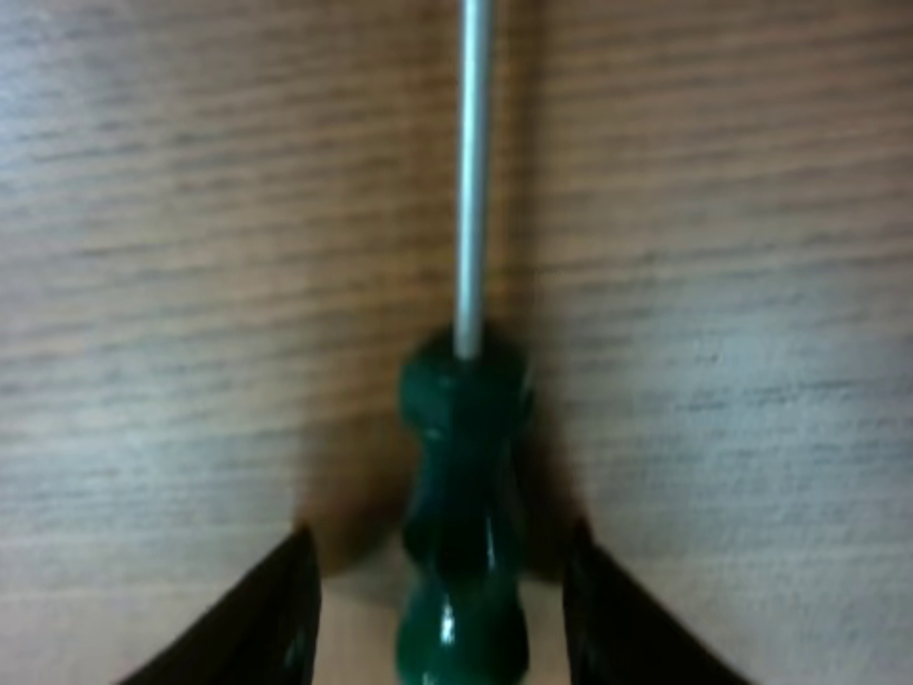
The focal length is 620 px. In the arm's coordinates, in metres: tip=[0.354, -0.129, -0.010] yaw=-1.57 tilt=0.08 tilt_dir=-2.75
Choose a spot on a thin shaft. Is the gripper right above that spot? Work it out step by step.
Thin shaft: at (476, 46)
Spot straight below the gripper: (442, 566)
Error right in the picture ≈ 0.003 m
Error up in the picture ≈ 0.073 m
Picture right, in the arm's axes = (cos(yaw), sin(yaw)) = (cos(-1.57), sin(-1.57)) = (0.001, -1.000)
Picture up, in the arm's axes = (-sin(yaw), cos(yaw)) = (1.000, 0.001)
Move = error right × picture right + error up × picture up = 0.003 × (0.001, -1.000) + 0.073 × (1.000, 0.001) = (0.073, -0.003) m
Goal = tip + move = (0.354, -0.129) + (0.073, -0.003) = (0.427, -0.132) m
Distance to move = √(0.073² + (-0.003)²) = 0.073 m
Lined up (within 0.02 m)? 0.073 ≥ 0.02, so no
